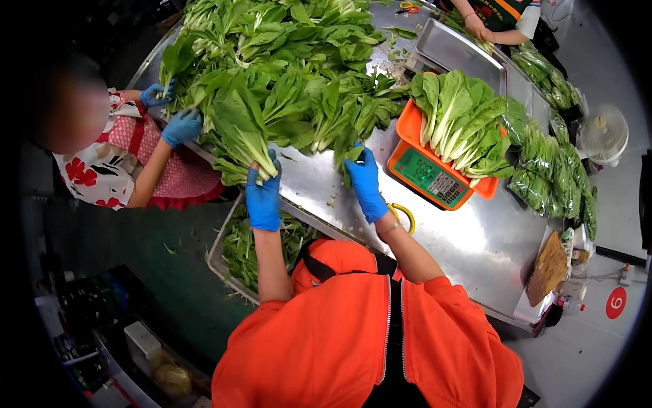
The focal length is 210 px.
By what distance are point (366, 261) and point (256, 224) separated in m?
0.227

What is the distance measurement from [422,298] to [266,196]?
0.315 m

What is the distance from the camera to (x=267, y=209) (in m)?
0.380

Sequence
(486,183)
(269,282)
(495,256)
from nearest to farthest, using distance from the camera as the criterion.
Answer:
(269,282)
(486,183)
(495,256)

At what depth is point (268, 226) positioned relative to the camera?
38.4 cm

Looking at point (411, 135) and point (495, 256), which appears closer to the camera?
point (411, 135)

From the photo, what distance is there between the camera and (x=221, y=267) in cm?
108.6

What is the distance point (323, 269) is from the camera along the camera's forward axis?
0.401 m

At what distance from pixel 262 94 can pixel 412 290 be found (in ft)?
1.714

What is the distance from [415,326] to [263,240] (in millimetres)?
309

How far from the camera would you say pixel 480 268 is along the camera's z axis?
20.49 inches

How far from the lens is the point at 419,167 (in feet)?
1.552

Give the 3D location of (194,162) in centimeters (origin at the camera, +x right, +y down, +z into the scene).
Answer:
(-56.8, -16.4, 67.1)

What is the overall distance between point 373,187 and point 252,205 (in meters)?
0.237

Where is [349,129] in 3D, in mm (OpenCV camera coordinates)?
(27, -173, 467)

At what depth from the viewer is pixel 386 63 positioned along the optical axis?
1.795 ft

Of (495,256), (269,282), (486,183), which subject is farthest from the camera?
(495,256)

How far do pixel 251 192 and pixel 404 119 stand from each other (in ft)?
1.147

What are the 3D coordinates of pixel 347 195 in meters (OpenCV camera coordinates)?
(0.025, -0.022, 0.528)

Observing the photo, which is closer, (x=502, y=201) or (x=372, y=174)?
(x=372, y=174)

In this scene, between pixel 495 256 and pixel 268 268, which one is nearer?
pixel 268 268

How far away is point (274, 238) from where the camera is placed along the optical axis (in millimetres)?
394

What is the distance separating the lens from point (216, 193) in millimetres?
940
